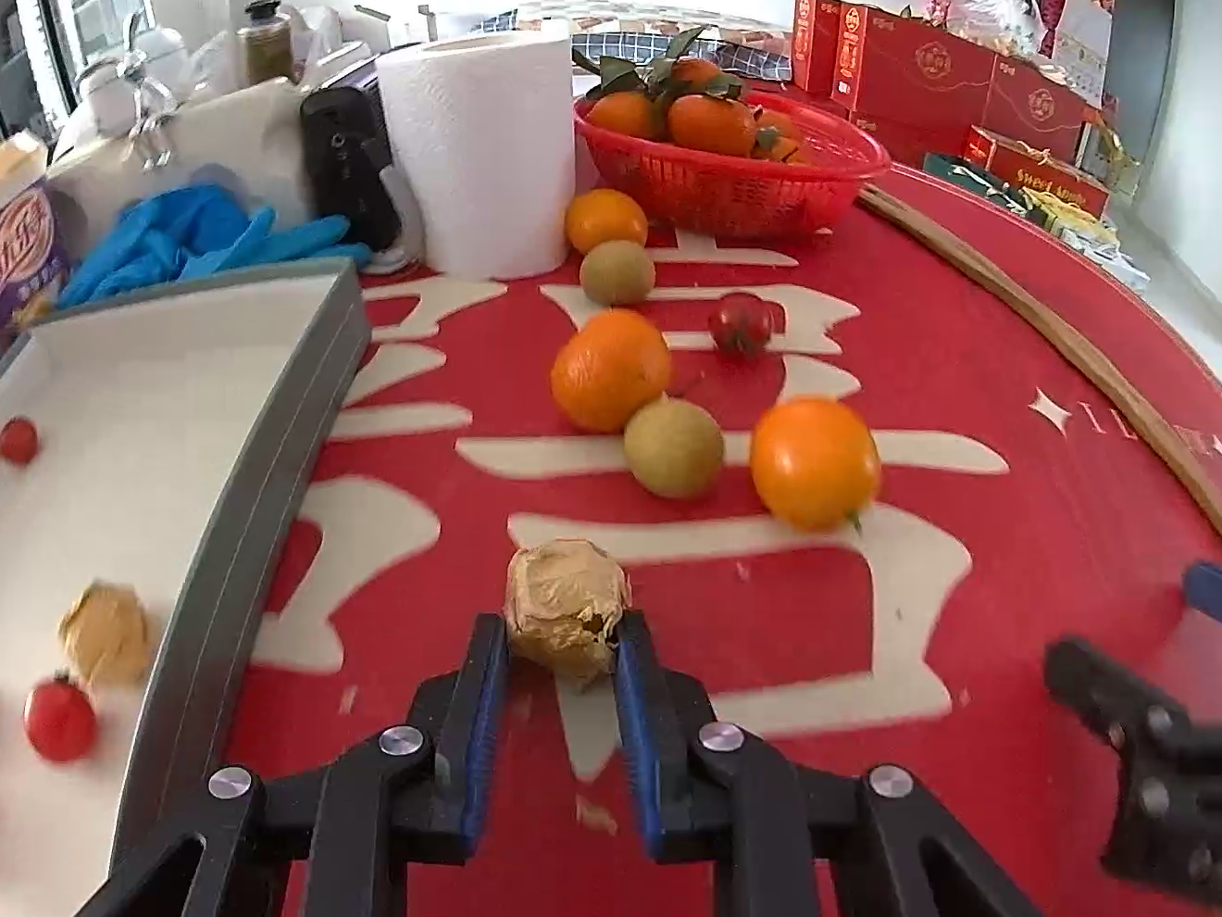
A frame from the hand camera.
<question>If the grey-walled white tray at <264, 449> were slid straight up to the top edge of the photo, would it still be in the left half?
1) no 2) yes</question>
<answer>2</answer>
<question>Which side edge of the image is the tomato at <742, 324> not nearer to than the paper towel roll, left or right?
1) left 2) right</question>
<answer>1</answer>
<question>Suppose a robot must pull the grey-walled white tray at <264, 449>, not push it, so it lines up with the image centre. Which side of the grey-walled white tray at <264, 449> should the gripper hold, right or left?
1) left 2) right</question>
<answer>2</answer>
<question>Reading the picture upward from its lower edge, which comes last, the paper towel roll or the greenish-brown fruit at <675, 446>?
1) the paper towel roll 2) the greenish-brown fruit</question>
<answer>1</answer>
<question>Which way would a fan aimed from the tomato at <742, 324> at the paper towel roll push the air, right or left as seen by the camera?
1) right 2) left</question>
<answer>2</answer>
